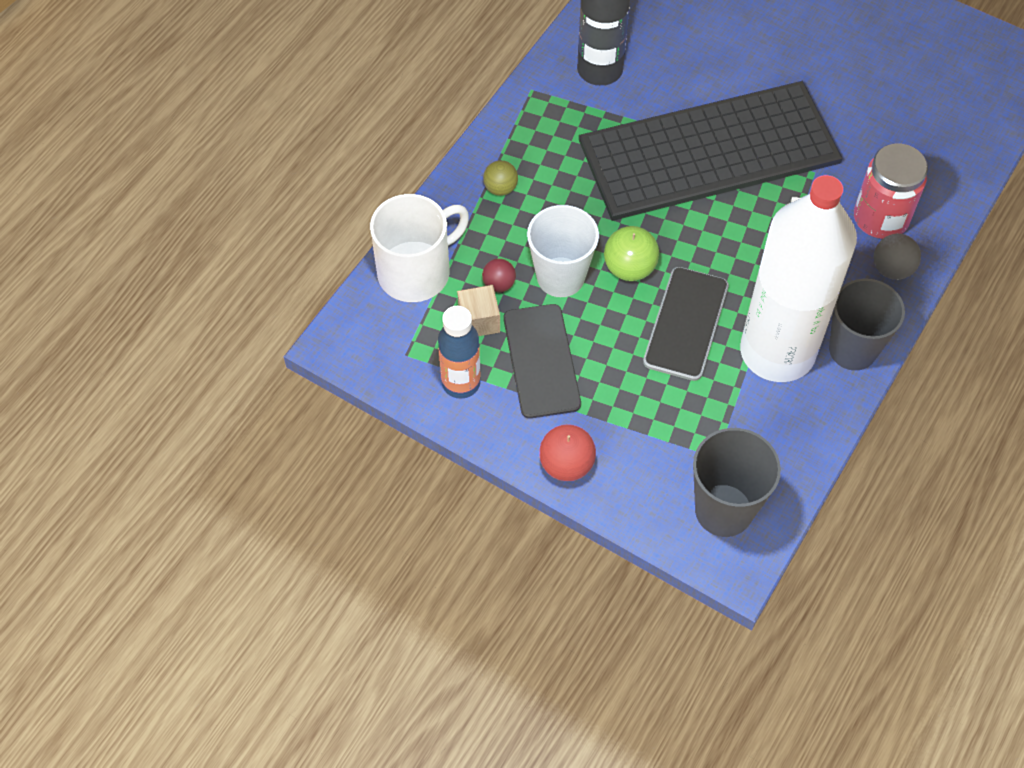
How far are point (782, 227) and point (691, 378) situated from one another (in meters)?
0.26

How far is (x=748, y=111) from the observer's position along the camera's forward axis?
1883 mm

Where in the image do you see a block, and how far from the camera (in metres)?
[481,309], 1.713 metres

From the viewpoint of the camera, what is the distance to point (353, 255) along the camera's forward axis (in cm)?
274.0

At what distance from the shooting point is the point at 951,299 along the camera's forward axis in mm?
2692

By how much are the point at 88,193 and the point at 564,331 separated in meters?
1.40

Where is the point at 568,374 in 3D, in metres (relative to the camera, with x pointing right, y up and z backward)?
(0.064, 0.011, -1.710)

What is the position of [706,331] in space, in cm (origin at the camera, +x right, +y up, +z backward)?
(22.6, 6.1, -173.7)

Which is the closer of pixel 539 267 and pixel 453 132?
pixel 539 267

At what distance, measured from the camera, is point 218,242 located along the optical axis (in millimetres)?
2754

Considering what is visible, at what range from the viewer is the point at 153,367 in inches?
103.38

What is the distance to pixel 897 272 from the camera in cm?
174.7

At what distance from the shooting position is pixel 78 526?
2.48 m

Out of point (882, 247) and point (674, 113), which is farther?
point (674, 113)

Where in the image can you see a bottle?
(798, 283)

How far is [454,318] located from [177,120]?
1.49 metres

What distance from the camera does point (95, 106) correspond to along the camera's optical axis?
2909 millimetres

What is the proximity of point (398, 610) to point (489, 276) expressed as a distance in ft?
2.75

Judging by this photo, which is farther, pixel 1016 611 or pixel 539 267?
pixel 1016 611
